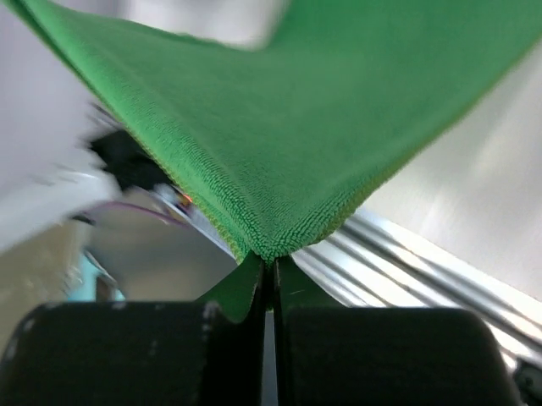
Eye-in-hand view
(1) From the camera, how far is the spot at column 163, row 257?
Solution: Approximately 64.5 cm.
(2) How far off is the spot at column 91, row 392 from whoever took this picture?
Solution: Around 3.0 cm.
(3) Given 90 cm, is the spot at column 381, row 271 nearer the camera than that? Return a boolean.
Solution: True
(4) Report the depth value at the spot at column 406, row 296.
Solution: Around 38.1 cm.
(5) For this image, determine the depth of the spot at column 392, row 266.
Solution: 38.7 cm.
